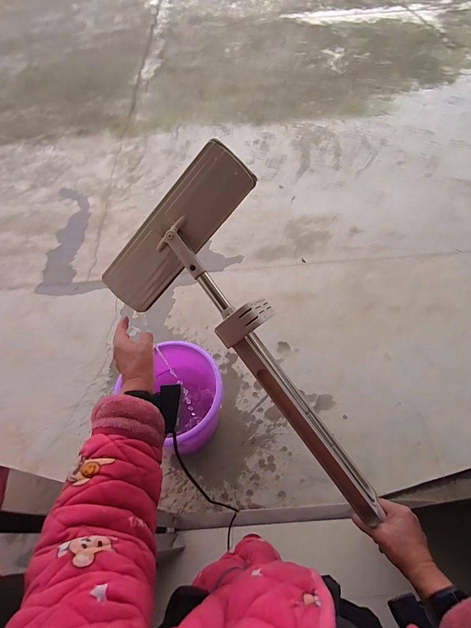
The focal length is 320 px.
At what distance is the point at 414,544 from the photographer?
448 mm

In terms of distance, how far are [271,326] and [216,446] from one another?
691 millimetres

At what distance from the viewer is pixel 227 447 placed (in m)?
1.458

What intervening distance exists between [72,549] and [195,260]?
39.5 cm

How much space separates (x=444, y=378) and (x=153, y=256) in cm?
165.6

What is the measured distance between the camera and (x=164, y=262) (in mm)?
585

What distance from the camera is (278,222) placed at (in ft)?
8.124

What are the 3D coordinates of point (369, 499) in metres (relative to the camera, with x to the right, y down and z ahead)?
(0.205, 0.284, 0.498)

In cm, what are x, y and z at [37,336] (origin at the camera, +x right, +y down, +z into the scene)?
(-114.9, 13.2, 188.6)

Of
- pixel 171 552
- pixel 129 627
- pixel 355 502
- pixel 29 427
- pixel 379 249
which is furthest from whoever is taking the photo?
pixel 379 249

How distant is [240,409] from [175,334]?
58.4 cm

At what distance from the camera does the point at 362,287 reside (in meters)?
2.056

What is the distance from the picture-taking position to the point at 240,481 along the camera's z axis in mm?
1386

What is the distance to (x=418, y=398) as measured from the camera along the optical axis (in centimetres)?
160.4

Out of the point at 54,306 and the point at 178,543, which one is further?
the point at 54,306

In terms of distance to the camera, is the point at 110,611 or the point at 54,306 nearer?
the point at 110,611

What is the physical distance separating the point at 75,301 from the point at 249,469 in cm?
143.7

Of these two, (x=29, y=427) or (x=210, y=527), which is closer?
(x=210, y=527)

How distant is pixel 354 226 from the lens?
2.446 meters

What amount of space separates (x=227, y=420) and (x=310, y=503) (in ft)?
1.587

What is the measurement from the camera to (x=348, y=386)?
1.656 metres

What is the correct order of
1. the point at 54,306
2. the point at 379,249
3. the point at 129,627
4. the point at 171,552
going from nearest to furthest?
the point at 129,627 < the point at 171,552 < the point at 54,306 < the point at 379,249

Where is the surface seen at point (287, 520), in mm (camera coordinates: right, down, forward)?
(208, 823, 1295)
